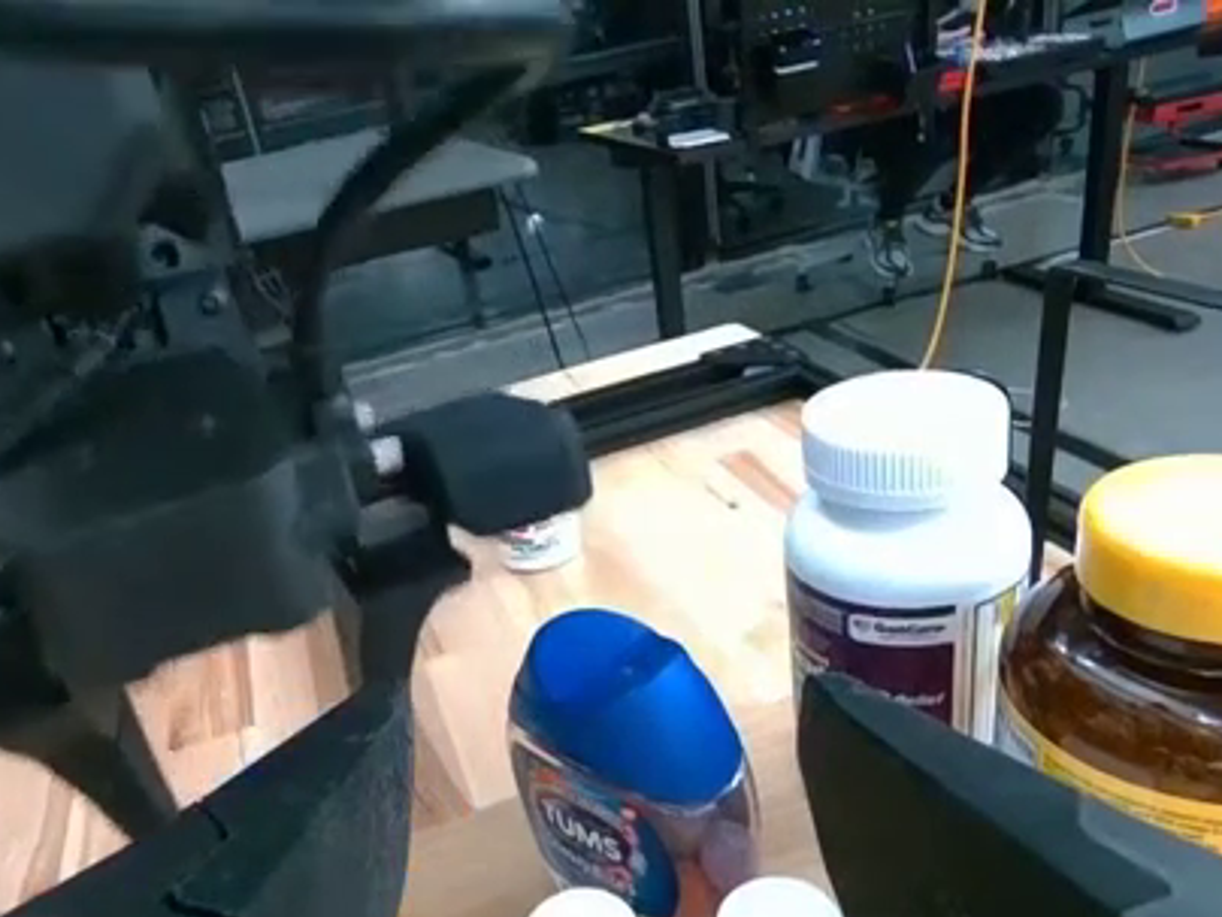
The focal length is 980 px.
Would a 30 mm slot accommodate the white cap @ (905,428) widthwise? (Y/N)
Answer: N
camera to the blue-capped bottle @ (627,755) distance pls
Tell me briefly.
Answer: Somewhere near 231 mm.
Depth to the white bottle @ (911,525), please. Tell me briefly.
Answer: Depth: 242 mm.
Between the white bottle @ (911,525) and the blue-capped bottle @ (627,755), what's the distance? Tell me briefly.
Answer: It comes to 90 mm.
